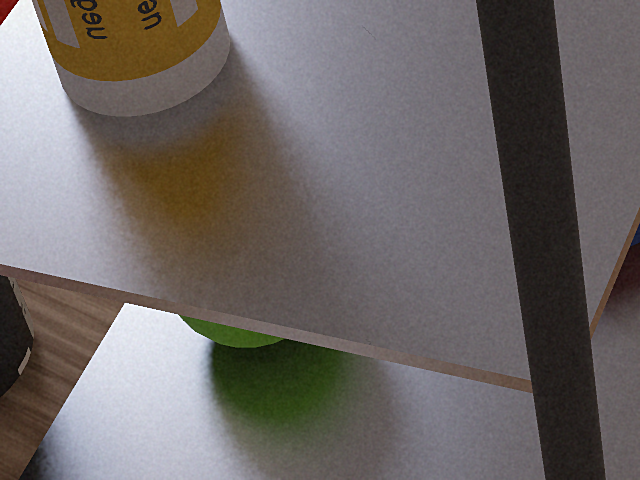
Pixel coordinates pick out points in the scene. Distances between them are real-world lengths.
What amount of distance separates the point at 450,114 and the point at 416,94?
1.4cm

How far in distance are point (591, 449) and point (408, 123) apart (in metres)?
0.122

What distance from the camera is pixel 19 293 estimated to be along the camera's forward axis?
772 mm

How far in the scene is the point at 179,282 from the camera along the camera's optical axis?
578 millimetres

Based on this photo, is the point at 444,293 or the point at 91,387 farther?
the point at 91,387

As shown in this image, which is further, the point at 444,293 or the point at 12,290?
the point at 12,290

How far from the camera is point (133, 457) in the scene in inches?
28.94

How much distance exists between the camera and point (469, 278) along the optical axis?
0.561 metres

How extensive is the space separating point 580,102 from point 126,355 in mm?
241

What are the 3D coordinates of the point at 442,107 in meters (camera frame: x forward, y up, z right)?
(0.609, 0.040, 0.037)

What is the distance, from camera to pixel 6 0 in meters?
0.874

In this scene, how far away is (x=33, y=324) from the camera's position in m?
0.796

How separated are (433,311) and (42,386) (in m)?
0.259

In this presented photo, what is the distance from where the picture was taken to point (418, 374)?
0.739 metres

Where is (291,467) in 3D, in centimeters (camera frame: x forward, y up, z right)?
(72.0, -8.0, -1.0)

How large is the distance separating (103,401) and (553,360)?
0.932 feet

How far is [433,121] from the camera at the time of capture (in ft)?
1.987

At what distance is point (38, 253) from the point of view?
1.954 ft

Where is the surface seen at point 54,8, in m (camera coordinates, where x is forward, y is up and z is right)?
(0.604, 0.069, -0.079)

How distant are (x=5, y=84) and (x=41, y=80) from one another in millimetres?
12
